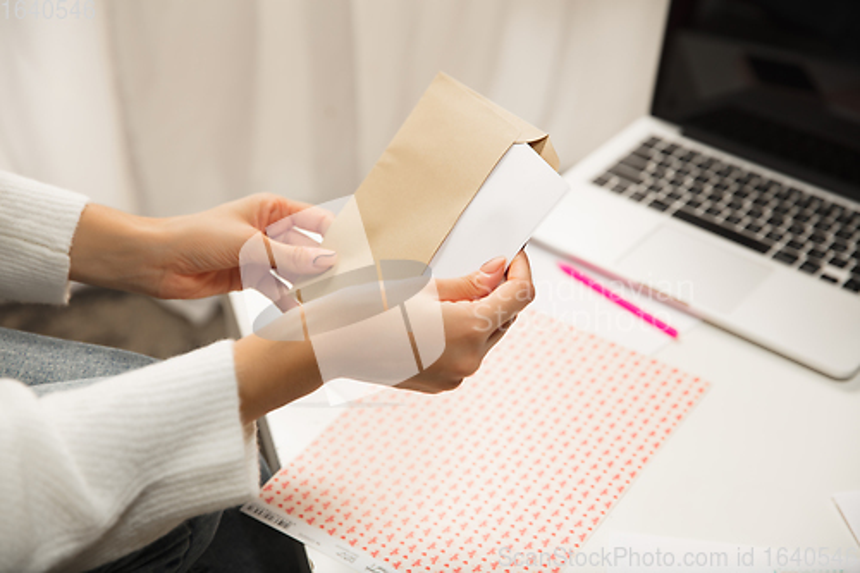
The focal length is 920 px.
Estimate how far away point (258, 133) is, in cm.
106.6
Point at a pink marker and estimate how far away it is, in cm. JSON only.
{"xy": [618, 300], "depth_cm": 78.5}
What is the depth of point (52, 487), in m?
0.51
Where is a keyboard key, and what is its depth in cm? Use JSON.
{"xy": [723, 231], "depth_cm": 83.5}
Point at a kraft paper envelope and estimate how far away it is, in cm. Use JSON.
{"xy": [423, 181], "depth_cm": 63.3}
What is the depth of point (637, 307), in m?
0.78
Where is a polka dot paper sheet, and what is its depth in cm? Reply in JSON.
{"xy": [484, 458], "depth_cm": 65.5}
